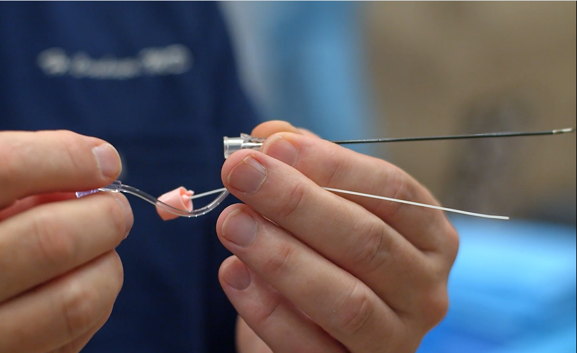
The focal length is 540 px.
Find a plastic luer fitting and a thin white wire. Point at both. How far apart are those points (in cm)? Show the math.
Plastic luer fitting: pixel (241, 143), depth ≈ 18.2 cm
Thin white wire: pixel (379, 197), depth ≈ 18.1 cm
Difference across the image ≈ 5.0 cm
Depth difference = 18.2 - 18.1 = 0.1 cm
Straight-line distance = sqrt(difference across the image^2 + depth difference^2) = sqrt(5.0^2 + 0.1^2) = 5.0 cm
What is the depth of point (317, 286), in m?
0.172
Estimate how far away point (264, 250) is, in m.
0.170
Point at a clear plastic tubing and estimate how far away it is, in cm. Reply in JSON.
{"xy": [159, 203], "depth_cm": 18.3}
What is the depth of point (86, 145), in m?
0.154
